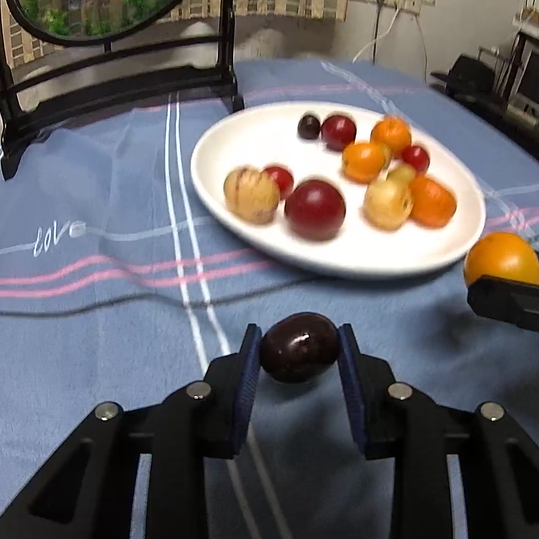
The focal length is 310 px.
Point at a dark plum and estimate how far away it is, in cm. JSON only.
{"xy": [299, 348], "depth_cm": 10.2}
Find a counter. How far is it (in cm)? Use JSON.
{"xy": [45, 337], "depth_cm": 14.5}
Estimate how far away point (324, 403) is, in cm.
14.7
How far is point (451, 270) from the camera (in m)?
0.211
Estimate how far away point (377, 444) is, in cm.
6.5
